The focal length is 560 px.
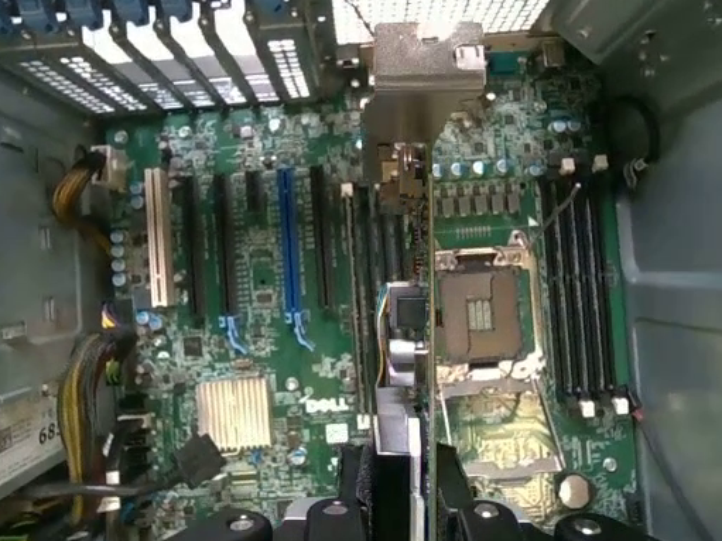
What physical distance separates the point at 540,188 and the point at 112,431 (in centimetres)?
30.9

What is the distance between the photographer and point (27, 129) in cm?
28.3

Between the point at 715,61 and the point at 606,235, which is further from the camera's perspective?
the point at 606,235

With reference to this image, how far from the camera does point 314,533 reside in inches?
3.57

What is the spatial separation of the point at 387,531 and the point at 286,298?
0.791ft

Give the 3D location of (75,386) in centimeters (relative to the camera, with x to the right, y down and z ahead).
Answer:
(-14.0, 5.7, 27.0)

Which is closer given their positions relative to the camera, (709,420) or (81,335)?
(709,420)

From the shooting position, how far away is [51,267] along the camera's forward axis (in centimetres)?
30.0

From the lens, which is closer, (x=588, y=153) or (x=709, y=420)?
(x=709, y=420)

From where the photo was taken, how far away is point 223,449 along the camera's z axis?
0.347m

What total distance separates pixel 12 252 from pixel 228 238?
0.390 ft

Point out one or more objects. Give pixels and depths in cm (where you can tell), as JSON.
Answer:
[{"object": "open case", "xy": [694, 192], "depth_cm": 26.7}, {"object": "gpu", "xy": [400, 318]}, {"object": "motherboard", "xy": [256, 334], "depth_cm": 35.2}]

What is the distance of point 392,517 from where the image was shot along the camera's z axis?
118 millimetres

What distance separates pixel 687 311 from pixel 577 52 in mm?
167

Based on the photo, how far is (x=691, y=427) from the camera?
28.9 cm

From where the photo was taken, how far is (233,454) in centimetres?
34.7

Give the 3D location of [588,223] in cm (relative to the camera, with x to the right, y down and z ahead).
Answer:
(14.3, -2.9, 35.0)

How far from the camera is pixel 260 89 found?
32.7 cm
